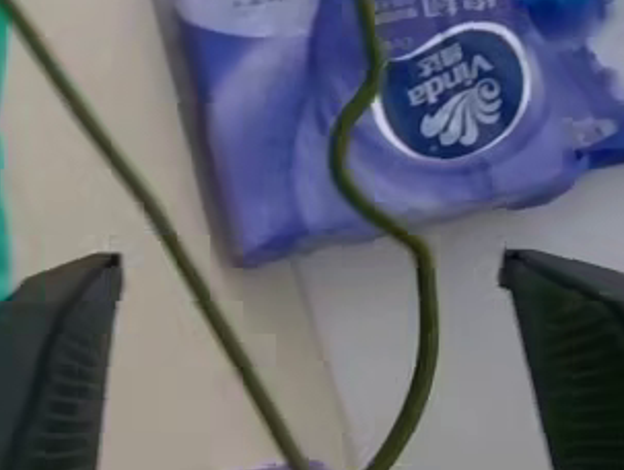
<question>How much deeper does point column 419, row 38 sit in the image than point column 73, row 353 in centimeters?</question>
<answer>51.5 centimetres.</answer>
<question>checking depth order, point column 406, row 9 or point column 528, row 330 nearer the camera?</question>
<answer>Point column 528, row 330.</answer>
<question>Need depth of point column 60, row 318 from the camera. [centimeters]</question>
<answer>7.7 centimetres.</answer>
<question>What's the distance from my viewpoint to point column 182, row 81 in centimeters?</question>
<answer>59.1 centimetres.</answer>
